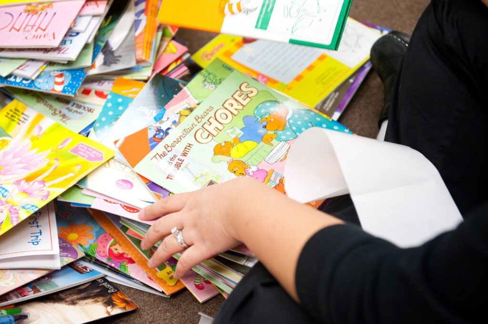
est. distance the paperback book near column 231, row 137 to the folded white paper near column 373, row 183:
21.1 cm
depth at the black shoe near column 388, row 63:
83.1 cm
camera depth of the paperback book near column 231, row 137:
73.3 cm
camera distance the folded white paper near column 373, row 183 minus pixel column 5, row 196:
-13.0 cm
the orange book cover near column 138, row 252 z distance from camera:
74.0 cm
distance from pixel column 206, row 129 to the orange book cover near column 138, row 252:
15.7 cm
